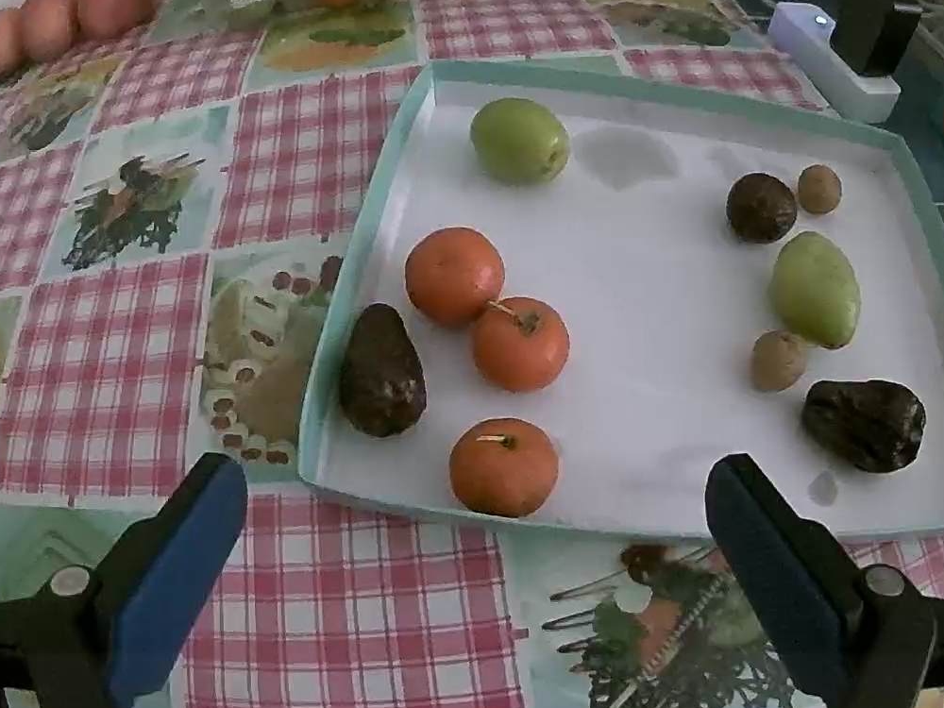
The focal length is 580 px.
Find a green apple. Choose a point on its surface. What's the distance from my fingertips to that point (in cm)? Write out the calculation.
Where the fingertips would meet: at (476, 456), depth ~ 12.9 cm
Green apple: at (518, 138), depth ~ 26.0 cm
Forward = object depth - fingertip depth = 26.0 - 12.9 = 13.1 cm
Right of the fingertips ~ 2.1 cm
Down from the fingertips ~ -10.9 cm
Distance = sqrt(forward**2 + right**2 + down**2) = sqrt(13.1**2 + 2.1**2 + (-10.9)**2) = 17.2 cm
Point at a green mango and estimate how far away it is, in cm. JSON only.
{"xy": [816, 289], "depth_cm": 21.1}
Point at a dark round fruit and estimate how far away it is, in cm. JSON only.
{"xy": [761, 207], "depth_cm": 24.3}
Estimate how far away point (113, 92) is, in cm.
36.0
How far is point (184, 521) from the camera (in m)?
0.080
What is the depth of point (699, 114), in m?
0.298
